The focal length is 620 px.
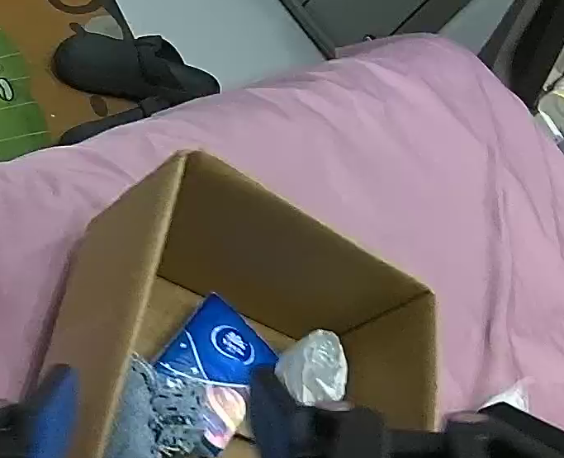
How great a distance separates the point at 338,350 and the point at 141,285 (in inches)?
5.42

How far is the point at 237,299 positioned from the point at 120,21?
2.892 ft

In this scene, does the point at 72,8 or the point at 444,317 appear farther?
the point at 72,8

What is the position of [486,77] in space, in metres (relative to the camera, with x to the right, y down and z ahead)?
(0.248, -0.177, 0.690)

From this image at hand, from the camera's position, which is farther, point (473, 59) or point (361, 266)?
point (473, 59)

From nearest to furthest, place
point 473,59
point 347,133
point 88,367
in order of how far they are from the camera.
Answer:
point 88,367
point 347,133
point 473,59

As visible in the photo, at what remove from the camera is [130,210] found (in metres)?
0.243

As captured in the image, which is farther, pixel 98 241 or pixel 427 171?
pixel 427 171

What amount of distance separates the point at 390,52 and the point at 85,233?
432mm

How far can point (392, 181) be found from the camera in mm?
482

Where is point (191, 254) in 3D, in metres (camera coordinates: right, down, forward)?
(-0.044, 0.012, 0.295)

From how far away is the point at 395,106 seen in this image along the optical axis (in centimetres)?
53.5

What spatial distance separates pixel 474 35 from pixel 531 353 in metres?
0.891

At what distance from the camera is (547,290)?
21.76 inches

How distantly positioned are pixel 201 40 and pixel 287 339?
0.955 m

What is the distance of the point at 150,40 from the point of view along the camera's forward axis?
0.941 m

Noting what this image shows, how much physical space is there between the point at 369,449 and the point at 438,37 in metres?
0.680

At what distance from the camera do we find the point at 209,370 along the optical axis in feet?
0.901

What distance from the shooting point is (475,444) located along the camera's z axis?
3.58 inches

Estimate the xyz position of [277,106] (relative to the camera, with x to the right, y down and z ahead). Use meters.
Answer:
(-0.002, -0.088, 0.440)

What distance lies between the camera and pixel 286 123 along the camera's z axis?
0.432m

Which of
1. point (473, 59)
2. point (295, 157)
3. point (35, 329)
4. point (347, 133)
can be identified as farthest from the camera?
point (473, 59)

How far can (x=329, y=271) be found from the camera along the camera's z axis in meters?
0.297
